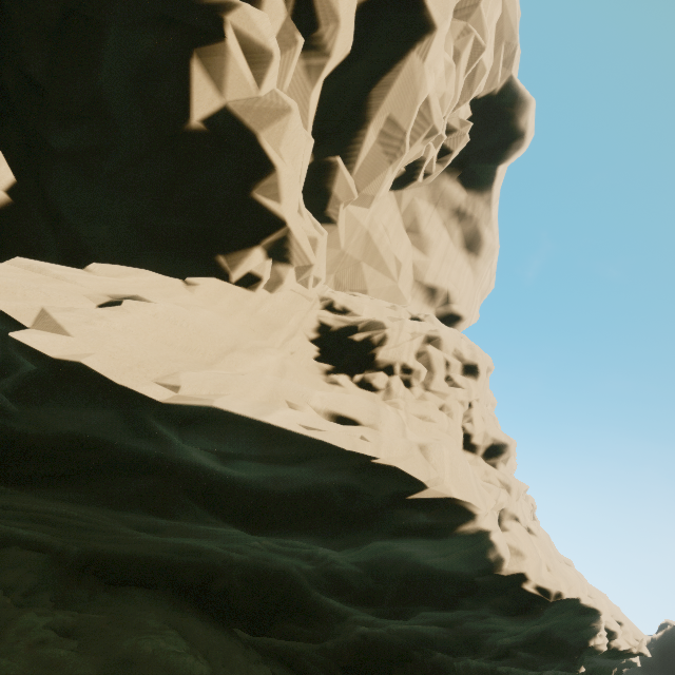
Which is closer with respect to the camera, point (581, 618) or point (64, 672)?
point (64, 672)

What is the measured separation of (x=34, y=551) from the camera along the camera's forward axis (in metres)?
10.9

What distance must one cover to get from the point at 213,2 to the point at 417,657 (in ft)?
69.8

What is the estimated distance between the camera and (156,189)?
8.57 meters

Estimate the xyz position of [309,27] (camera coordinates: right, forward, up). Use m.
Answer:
(-0.82, 9.86, 9.04)

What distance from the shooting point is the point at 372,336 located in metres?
10.0

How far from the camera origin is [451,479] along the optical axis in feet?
18.5

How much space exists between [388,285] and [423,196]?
262 inches

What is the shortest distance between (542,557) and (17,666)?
12073 mm

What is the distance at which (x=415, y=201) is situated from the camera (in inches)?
824

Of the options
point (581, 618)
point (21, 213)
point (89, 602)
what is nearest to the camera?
point (21, 213)

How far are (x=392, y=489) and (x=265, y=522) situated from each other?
1963 millimetres

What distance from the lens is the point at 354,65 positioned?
39.1 feet

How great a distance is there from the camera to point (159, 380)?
12.1 feet

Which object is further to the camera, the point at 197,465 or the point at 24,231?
the point at 24,231

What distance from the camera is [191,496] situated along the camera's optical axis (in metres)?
4.62

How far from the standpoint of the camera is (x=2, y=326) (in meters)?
4.07

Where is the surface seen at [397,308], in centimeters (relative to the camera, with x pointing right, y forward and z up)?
(259, 1466, 126)

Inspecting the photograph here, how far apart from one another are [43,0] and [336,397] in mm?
10891

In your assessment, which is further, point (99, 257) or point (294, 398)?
point (99, 257)

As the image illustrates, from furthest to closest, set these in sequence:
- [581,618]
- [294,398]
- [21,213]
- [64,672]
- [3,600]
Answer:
[581,618] > [3,600] > [21,213] > [64,672] > [294,398]

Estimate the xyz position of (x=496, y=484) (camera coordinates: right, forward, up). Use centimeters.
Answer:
(431, 916, -399)

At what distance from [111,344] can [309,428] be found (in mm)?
2371
